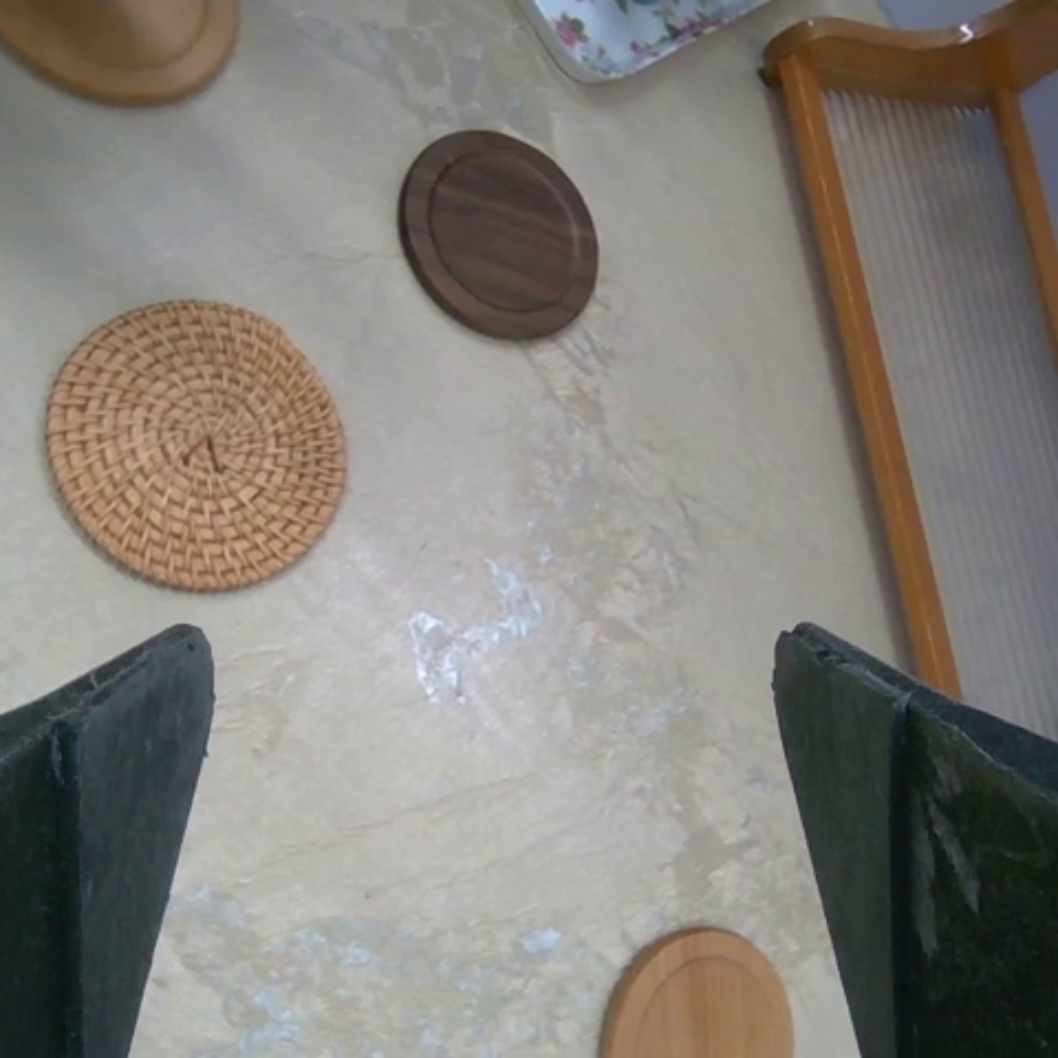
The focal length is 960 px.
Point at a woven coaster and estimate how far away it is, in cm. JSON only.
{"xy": [195, 428], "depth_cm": 32.0}
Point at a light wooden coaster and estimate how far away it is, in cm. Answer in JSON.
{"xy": [702, 1003], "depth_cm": 37.4}
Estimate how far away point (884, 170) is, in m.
0.513
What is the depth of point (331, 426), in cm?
34.2
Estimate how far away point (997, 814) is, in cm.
8.3
